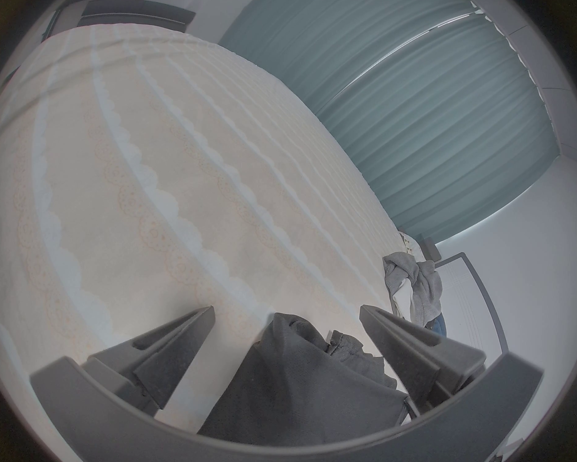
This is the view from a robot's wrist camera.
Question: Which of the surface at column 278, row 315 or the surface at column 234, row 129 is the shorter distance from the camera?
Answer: the surface at column 278, row 315

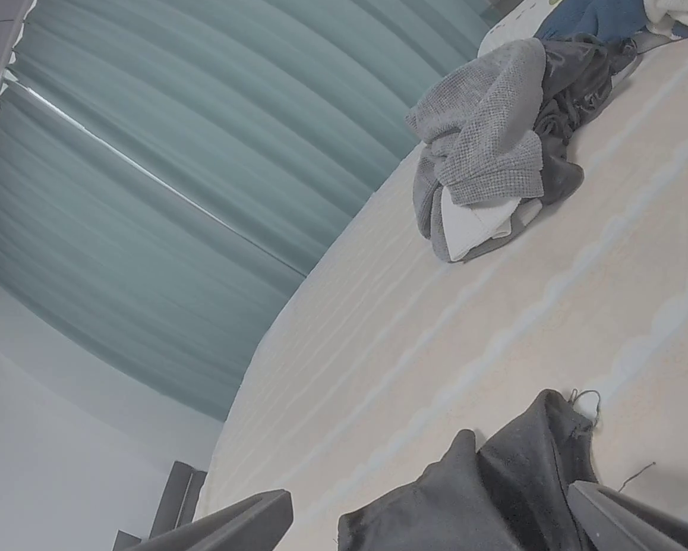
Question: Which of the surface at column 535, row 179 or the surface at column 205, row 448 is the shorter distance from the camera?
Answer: the surface at column 535, row 179

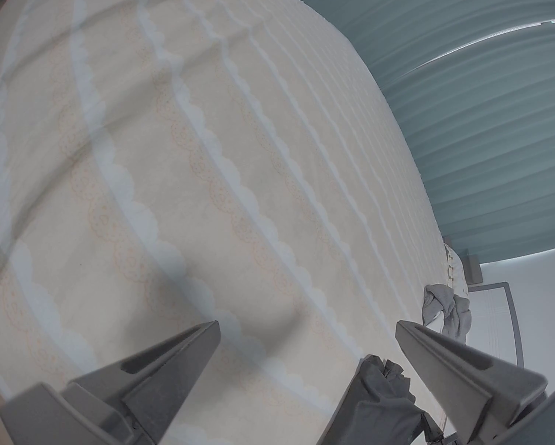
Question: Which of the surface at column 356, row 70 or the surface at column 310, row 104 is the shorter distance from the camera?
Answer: the surface at column 310, row 104

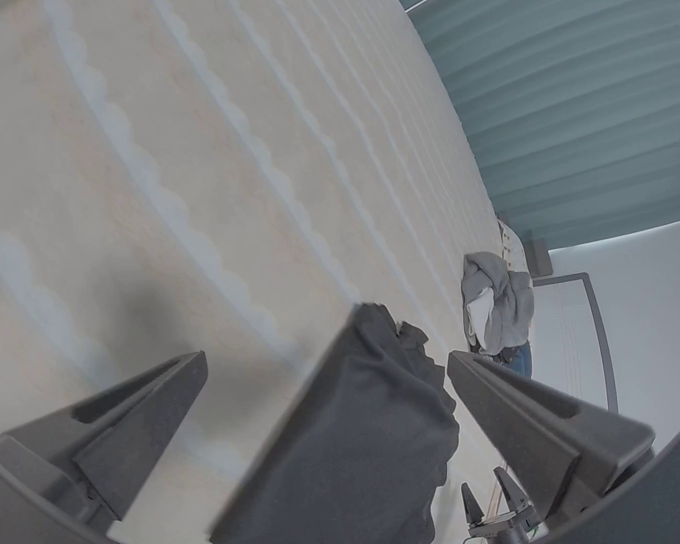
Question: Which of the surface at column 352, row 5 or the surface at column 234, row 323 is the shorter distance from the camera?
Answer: the surface at column 234, row 323

